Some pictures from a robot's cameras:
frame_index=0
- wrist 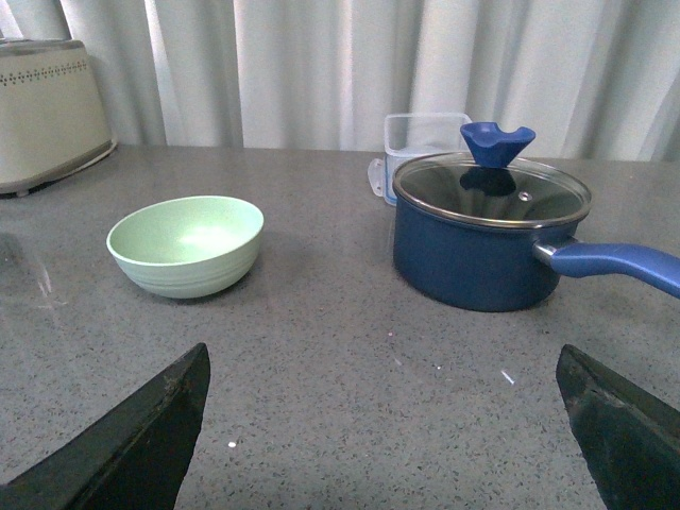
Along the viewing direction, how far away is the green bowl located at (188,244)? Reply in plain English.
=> In this image, the depth of the green bowl located at (188,244) is roughly 44.2 centimetres.
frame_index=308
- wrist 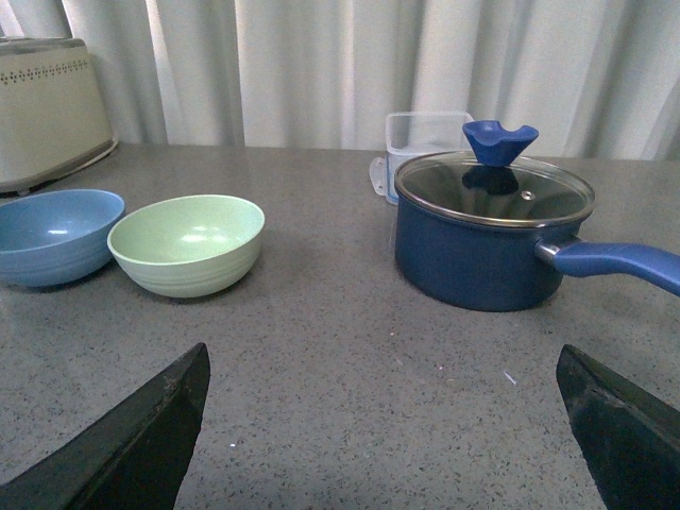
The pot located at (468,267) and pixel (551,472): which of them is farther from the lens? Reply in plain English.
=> Checking the pot located at (468,267) against pixel (551,472), the farther from the camera turns out to be the pot located at (468,267).
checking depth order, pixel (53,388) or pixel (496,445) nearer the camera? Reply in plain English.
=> Between pixel (496,445) and pixel (53,388), the nearer to the camera turns out to be pixel (496,445).
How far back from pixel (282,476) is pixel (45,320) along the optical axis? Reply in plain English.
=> Seen from the camera, pixel (45,320) lies further off than pixel (282,476) by about 11.9 centimetres.
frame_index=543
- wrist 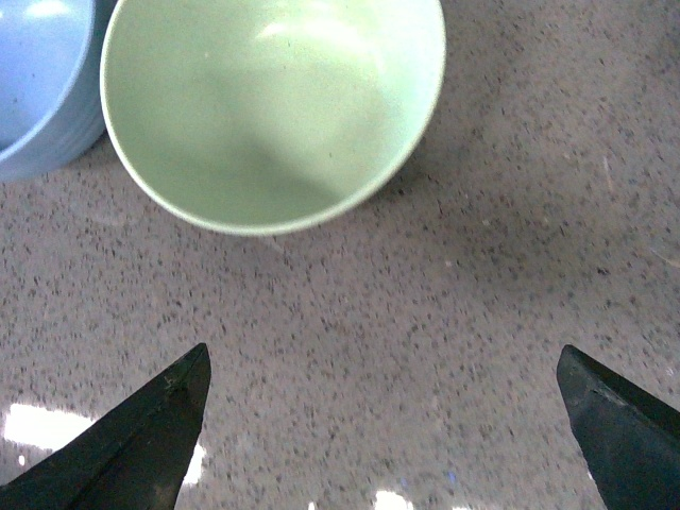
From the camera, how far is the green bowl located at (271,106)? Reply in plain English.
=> The camera sees the green bowl located at (271,106) at a depth of 21.7 centimetres.
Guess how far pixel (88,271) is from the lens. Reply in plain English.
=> The estimated depth of pixel (88,271) from the camera is 22.6 centimetres.
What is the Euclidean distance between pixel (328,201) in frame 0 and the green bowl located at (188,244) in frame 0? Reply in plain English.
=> The Euclidean distance from pixel (328,201) in frame 0 to the green bowl located at (188,244) in frame 0 measures 21.0 centimetres.
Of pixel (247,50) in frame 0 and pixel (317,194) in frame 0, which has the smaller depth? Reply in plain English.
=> Looking at pixel (247,50) in frame 0 and pixel (317,194) in frame 0, the camera sits closer to pixel (317,194) in frame 0.
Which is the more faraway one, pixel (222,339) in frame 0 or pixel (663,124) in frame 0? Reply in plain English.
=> Of the pair pixel (222,339) in frame 0 and pixel (663,124) in frame 0, the one farther out is pixel (663,124) in frame 0.
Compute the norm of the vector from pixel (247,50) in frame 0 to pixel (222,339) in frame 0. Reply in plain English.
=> The segment joining pixel (247,50) in frame 0 and pixel (222,339) in frame 0 has a length of 55.8 centimetres.
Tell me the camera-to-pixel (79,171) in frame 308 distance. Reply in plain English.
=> Relative to the camera, pixel (79,171) in frame 308 sits at a depth of 68.0 centimetres.
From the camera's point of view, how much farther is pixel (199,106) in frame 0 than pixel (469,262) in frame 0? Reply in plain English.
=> Seen from the camera, pixel (199,106) in frame 0 lies further off than pixel (469,262) in frame 0 by about 42.8 centimetres.
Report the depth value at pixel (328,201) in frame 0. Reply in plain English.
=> The distance from the camera to pixel (328,201) in frame 0 is 58.1 centimetres.
